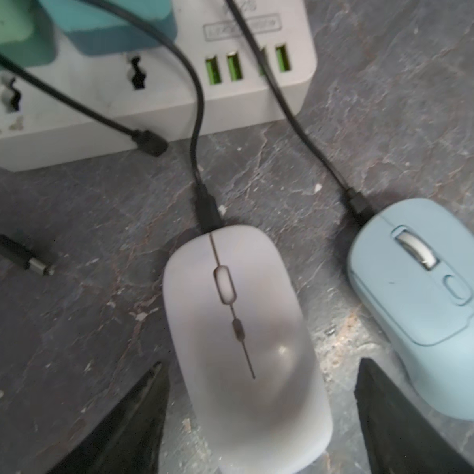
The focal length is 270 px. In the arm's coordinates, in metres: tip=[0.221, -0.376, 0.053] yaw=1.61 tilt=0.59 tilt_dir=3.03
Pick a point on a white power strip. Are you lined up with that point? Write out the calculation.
White power strip: at (124, 94)
Going straight down, the gripper lands at: (257, 364)
Offset right in the image ≈ -0.055 m
Offset up in the image ≈ 0.103 m
Image right, in the arm's axes = (cos(yaw), sin(yaw)) = (cos(1.61), sin(1.61)) = (-0.039, 0.999)
Image up, in the arm's axes = (-sin(yaw), cos(yaw)) = (-0.999, -0.039)
Move = offset right * image right + offset up * image up = -0.055 * (-0.039, 0.999) + 0.103 * (-0.999, -0.039) = (-0.101, -0.059) m
Target = tip + move = (0.221, -0.376) + (-0.101, -0.059) = (0.120, -0.435) m
Distance to move = sqrt((-0.101)^2 + (-0.059)^2) = 0.117 m
Lined up (within 0.02 m)? 0.117 >= 0.02, so no
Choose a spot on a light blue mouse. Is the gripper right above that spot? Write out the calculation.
Light blue mouse: at (440, 307)
Going straight down, the gripper lands at: (257, 364)
Offset right in the image ≈ 0.076 m
Offset up in the image ≈ 0.021 m
Image right, in the arm's axes = (cos(yaw), sin(yaw)) = (cos(1.61), sin(1.61)) = (-0.039, 0.999)
Image up, in the arm's axes = (-sin(yaw), cos(yaw)) = (-0.999, -0.039)
Move = offset right * image right + offset up * image up = 0.076 * (-0.039, 0.999) + 0.021 * (-0.999, -0.039) = (-0.024, 0.075) m
Target = tip + move = (0.221, -0.376) + (-0.024, 0.075) = (0.197, -0.301) m
Distance to move = sqrt((-0.024)^2 + 0.075^2) = 0.079 m
Lined up (within 0.02 m)? 0.079 >= 0.02, so no
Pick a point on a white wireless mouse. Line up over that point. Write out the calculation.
White wireless mouse: at (238, 328)
Going straight down, the gripper lands at: (257, 364)
Offset right in the image ≈ -0.008 m
Offset up in the image ≈ 0.013 m
Image right, in the arm's axes = (cos(yaw), sin(yaw)) = (cos(1.61), sin(1.61)) = (-0.039, 0.999)
Image up, in the arm's axes = (-sin(yaw), cos(yaw)) = (-0.999, -0.039)
Move = offset right * image right + offset up * image up = -0.008 * (-0.039, 0.999) + 0.013 * (-0.999, -0.039) = (-0.013, -0.008) m
Target = tip + move = (0.221, -0.376) + (-0.013, -0.008) = (0.208, -0.384) m
Distance to move = sqrt((-0.013)^2 + (-0.008)^2) = 0.015 m
Lined up before moving (within 0.02 m)? 0.015 < 0.02, so yes
